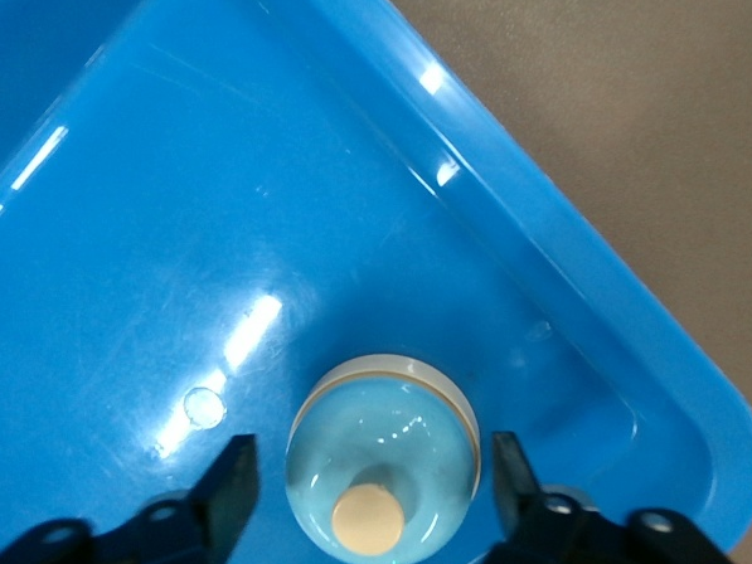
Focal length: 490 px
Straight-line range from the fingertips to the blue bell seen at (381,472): 1.0 inches.
